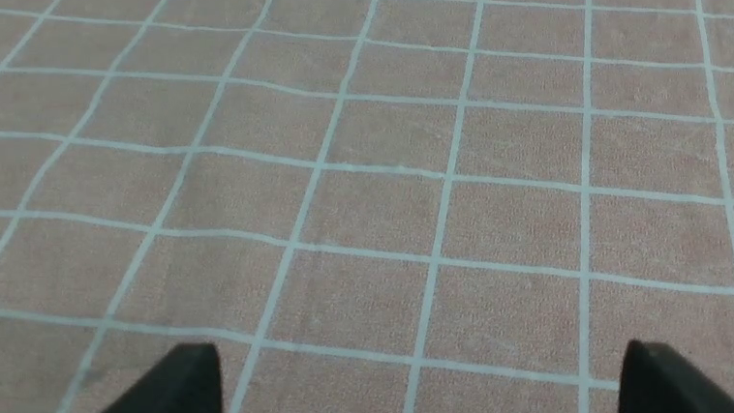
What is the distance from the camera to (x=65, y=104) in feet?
1.132

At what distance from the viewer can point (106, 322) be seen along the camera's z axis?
0.269 m

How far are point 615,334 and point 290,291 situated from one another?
99 millimetres

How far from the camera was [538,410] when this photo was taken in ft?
0.792

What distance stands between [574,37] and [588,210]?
0.339ft

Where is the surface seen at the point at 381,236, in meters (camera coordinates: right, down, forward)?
(0.005, 0.010, 0.289)

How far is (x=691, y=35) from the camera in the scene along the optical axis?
365 millimetres

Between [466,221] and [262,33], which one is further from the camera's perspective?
[262,33]

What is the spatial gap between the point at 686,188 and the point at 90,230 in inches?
7.99

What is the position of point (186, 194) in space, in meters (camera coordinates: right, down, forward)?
(-0.063, -0.004, 0.306)

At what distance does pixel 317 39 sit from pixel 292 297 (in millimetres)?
141

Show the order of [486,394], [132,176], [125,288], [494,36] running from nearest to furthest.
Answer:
1. [486,394]
2. [125,288]
3. [132,176]
4. [494,36]

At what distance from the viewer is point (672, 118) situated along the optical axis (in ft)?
1.073

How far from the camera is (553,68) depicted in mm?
351

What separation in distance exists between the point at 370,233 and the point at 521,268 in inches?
2.00

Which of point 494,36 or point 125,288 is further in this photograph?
point 494,36

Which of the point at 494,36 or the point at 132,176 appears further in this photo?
the point at 494,36

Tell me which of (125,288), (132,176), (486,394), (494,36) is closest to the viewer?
(486,394)

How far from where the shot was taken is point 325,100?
341 millimetres

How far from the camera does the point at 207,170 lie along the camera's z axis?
0.315 meters

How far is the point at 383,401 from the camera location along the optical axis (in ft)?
0.804

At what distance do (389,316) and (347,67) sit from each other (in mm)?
129

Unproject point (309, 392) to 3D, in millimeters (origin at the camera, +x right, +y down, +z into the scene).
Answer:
(-16, 52, 248)
